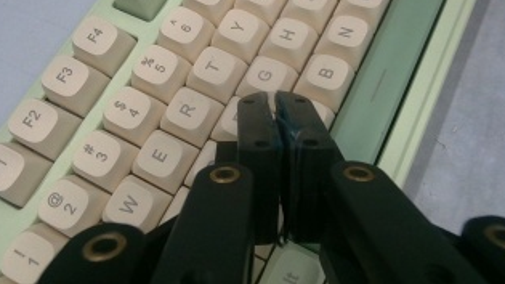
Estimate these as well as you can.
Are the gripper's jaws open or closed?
The jaws look closed, with their tips nearly together.
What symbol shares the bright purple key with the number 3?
The key with the 3 is cream rather than purple, and it also carries a # symbol.
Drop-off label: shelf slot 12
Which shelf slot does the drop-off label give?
The label gives shelf slot 12.
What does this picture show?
A black robotic gripper is held over a computer keyboard on a grey surface.
